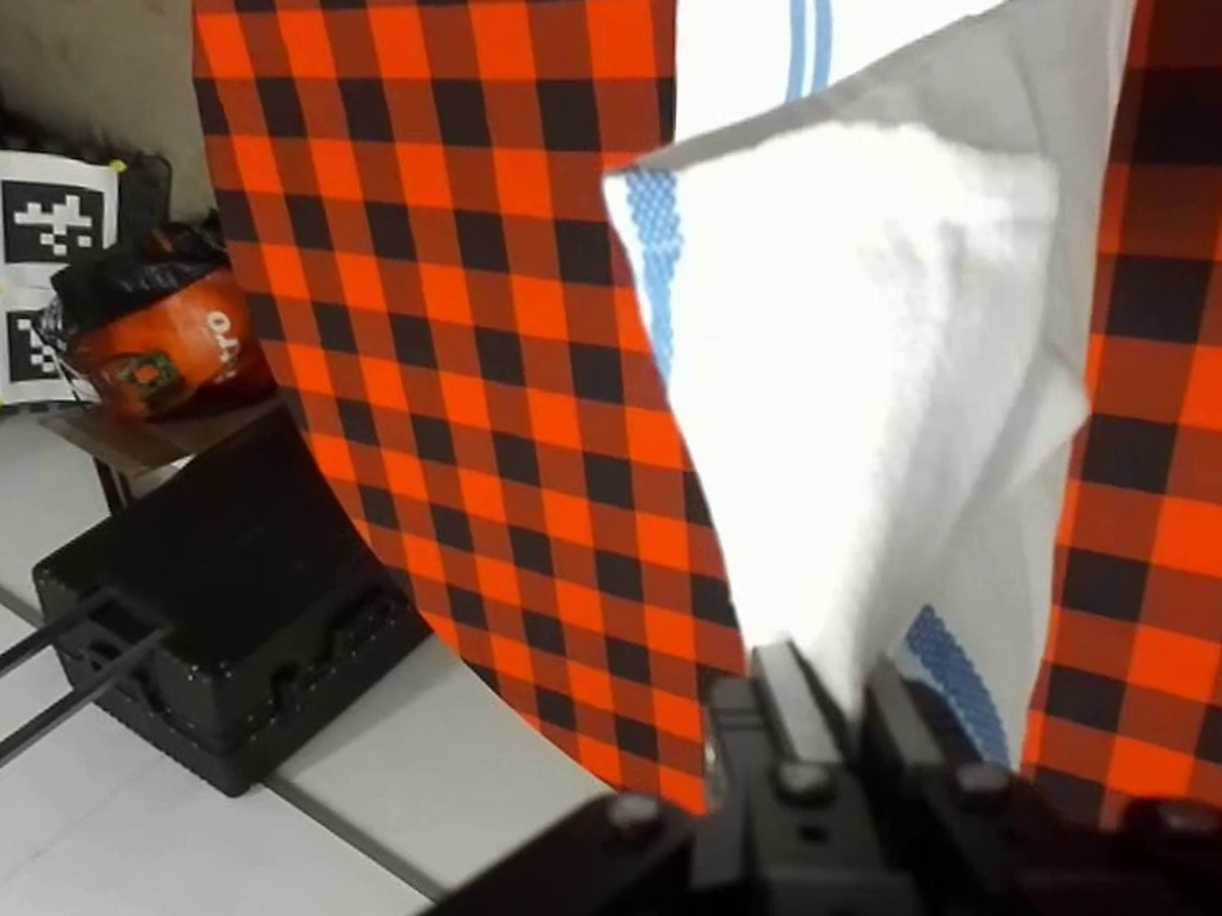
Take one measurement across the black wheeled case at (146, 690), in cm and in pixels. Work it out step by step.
Real size ≈ 41.7 cm
Opposite edges: (56, 552), (207, 782)
Size in the image = √((207 - 56)² + (782 - 552)²) = 275 px
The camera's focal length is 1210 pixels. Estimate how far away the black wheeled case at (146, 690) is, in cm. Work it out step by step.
Depth = focal length · real size / size in the image = 1210 · 41.7 / 275 = 183.5 cm
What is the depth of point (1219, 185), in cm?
51.3
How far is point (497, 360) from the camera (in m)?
0.83
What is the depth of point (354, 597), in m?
1.86
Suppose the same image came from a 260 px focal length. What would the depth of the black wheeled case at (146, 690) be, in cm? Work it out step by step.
Depth = focal length · real size / size in the image = 260 · 41.7 / 275 = 39.4 cm
